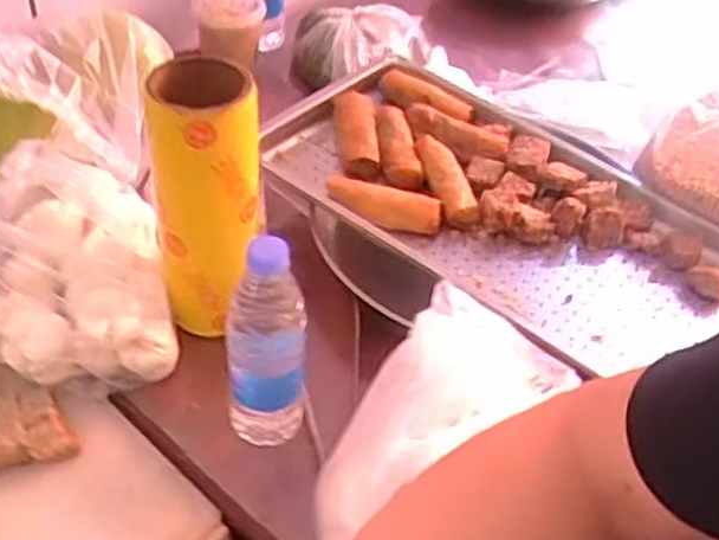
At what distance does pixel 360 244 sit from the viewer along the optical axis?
0.859 m

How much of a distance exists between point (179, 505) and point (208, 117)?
0.326 metres

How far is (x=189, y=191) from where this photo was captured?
737mm

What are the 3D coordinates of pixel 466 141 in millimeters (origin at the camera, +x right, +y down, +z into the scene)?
(122, -146, 961)

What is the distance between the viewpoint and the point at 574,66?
131.9 centimetres

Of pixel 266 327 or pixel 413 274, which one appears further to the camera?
pixel 413 274

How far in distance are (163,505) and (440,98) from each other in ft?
1.830

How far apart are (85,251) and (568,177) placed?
51.2 centimetres

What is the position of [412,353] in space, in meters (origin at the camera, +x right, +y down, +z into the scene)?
(0.036, 0.057, 0.576)

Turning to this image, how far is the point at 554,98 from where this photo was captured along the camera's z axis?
1.147 metres

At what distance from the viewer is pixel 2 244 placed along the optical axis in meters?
0.726

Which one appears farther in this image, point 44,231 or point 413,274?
point 413,274

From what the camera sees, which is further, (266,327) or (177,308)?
(177,308)

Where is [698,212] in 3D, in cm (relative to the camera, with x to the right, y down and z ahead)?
(35.2, -6.0, 87.2)

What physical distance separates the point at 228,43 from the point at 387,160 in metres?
0.402

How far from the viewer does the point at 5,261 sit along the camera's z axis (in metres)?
0.722

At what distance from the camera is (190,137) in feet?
2.241

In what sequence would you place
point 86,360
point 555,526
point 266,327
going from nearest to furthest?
point 555,526
point 266,327
point 86,360

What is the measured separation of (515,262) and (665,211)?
174mm

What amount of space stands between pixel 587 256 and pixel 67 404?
53.2 centimetres

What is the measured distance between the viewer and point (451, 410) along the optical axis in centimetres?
57.2

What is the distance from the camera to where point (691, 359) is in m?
0.349

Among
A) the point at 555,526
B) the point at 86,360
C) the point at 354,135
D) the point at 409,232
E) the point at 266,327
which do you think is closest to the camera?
the point at 555,526
